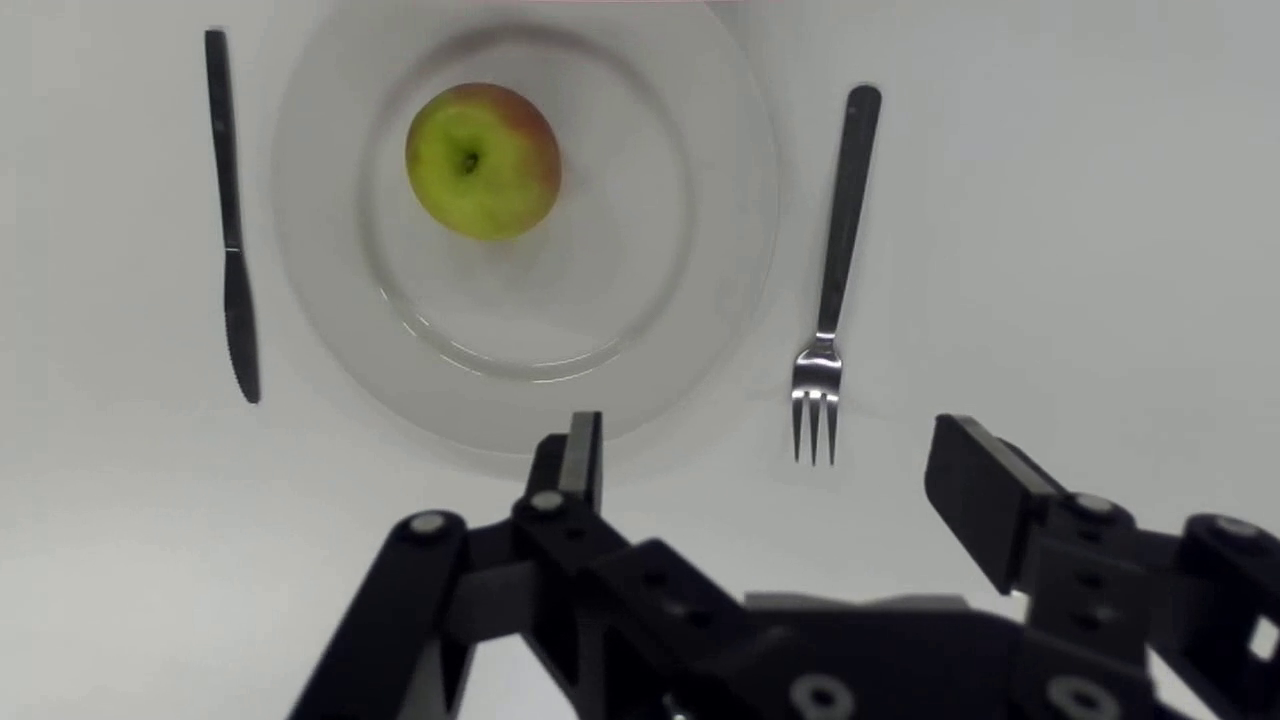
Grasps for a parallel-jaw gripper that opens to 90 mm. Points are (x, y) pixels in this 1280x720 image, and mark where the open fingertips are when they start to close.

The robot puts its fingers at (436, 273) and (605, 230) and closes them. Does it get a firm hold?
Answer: No

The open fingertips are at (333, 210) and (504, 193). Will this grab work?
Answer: No

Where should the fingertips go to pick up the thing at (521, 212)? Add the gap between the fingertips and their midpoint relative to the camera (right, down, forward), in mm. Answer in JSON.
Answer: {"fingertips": [[471, 258], [513, 65]], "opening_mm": 89, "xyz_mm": [-64, -90, 318]}

